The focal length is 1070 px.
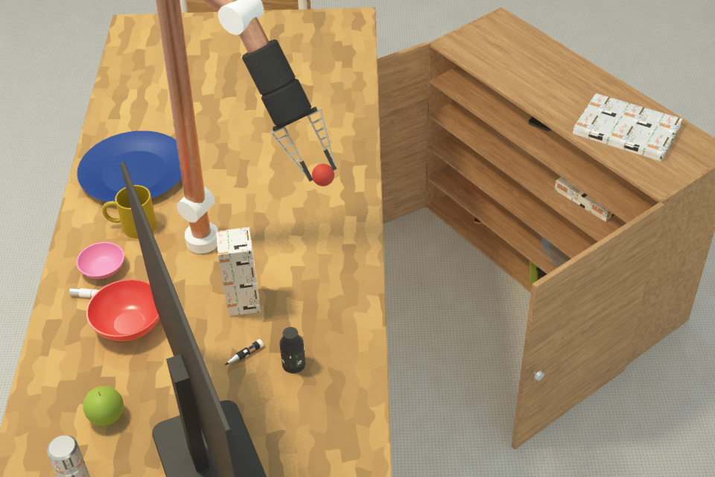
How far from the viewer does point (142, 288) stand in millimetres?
2265

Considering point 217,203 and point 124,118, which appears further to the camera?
point 124,118

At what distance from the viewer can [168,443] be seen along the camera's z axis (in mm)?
2020

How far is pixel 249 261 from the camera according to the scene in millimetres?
2147

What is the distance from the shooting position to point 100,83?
284.2 centimetres

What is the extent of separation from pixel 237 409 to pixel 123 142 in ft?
2.88

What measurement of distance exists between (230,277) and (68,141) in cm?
197.1

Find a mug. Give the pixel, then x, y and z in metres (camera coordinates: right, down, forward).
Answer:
(126, 211), at (-0.509, -0.060, 2.365)

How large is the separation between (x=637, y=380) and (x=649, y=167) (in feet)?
2.25

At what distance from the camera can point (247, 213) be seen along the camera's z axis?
8.108ft

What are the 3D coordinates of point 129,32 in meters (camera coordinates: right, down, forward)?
(-0.641, -0.578, 3.005)

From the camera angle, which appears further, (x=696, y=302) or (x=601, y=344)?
(x=696, y=302)

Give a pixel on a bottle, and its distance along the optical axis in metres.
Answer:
(292,351), 2.092 metres

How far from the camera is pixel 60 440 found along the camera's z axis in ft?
6.17

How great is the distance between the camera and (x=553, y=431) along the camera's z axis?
2971 mm

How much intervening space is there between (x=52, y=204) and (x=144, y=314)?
1.57m

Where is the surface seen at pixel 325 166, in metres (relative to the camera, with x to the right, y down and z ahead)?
(-0.061, -0.135, 2.004)

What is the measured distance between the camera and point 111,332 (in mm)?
2222

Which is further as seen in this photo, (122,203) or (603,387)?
(603,387)
